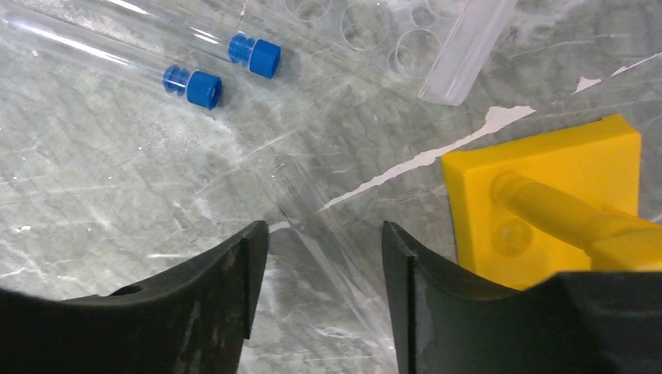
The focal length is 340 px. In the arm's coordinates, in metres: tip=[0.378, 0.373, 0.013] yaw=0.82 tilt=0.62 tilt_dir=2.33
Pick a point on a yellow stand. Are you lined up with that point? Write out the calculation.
Yellow stand: at (539, 195)
Spot straight below the gripper: (324, 224)
Offset right in the picture ≈ 0.073 m
Offset up in the picture ≈ 0.023 m
Picture right, in the arm's axes = (cos(yaw), sin(yaw)) = (cos(0.82), sin(0.82)) = (0.682, 0.731)
Picture up, in the arm's axes = (-sin(yaw), cos(yaw)) = (-0.731, 0.682)
Move = offset right · picture right + offset up · picture up = 0.073 · (0.682, 0.731) + 0.023 · (-0.731, 0.682) = (0.033, 0.069) m
Goal = tip + move = (0.378, 0.373) + (0.033, 0.069) = (0.411, 0.442) m
Length of the move = √(0.033² + 0.069²) = 0.076 m
Lined up (within 0.02 m)? 0.076 ≥ 0.02, so no
